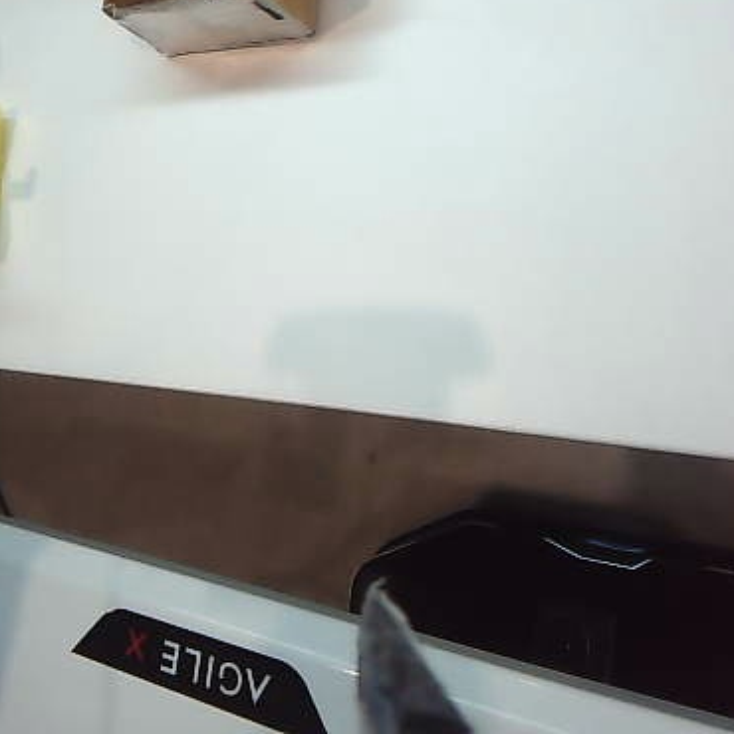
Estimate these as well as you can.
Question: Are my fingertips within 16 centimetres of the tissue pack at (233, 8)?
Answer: Nope.

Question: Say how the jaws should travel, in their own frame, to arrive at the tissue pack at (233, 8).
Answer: 1.3 centimetres to the left / 4.0 centimetres down / 35.7 centimetres forward.

